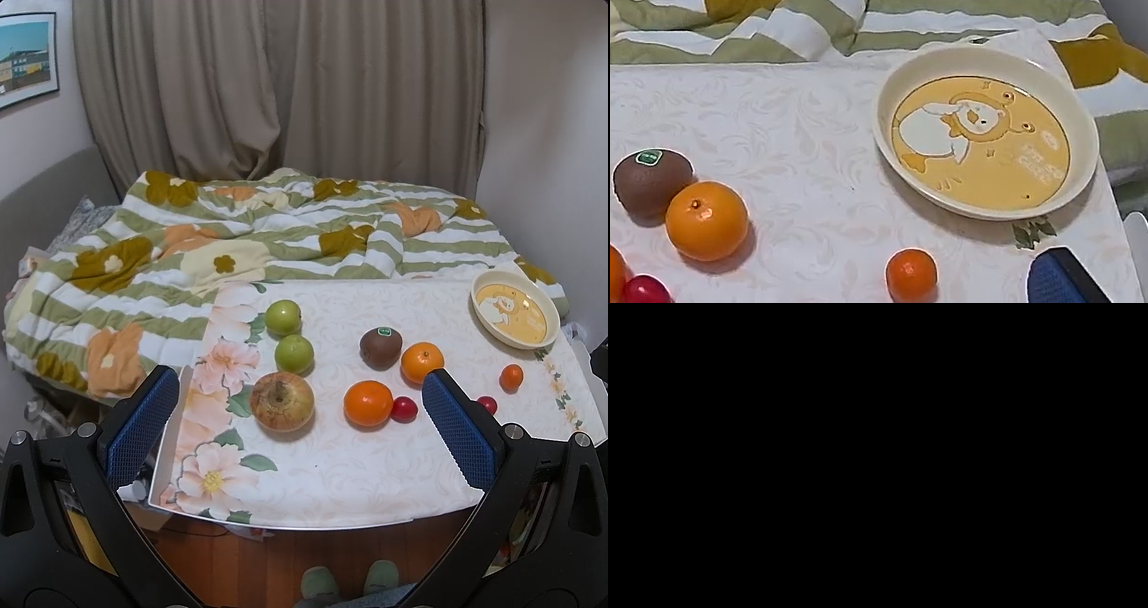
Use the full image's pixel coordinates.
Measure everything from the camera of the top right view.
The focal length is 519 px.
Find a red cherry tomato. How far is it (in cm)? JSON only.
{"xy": [648, 297], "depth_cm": 32.2}
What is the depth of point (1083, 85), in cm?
63.7
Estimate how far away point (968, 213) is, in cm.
35.4
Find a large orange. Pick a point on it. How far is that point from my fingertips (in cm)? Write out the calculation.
Where the fingertips would meet: pixel (812, 250), depth ≈ 12.9 cm
Large orange: pixel (707, 221), depth ≈ 34.2 cm
Ahead = object depth − fingertip depth = 34.2 − 12.9 = 21.3 cm
Right of the fingertips ≈ -6.9 cm
Down from the fingertips ≈ 4.1 cm
Distance = √(ahead² + right² + down²) = √(21.3² + (-6.9)² + 4.1²) = 22.8 cm
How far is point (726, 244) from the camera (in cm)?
34.6
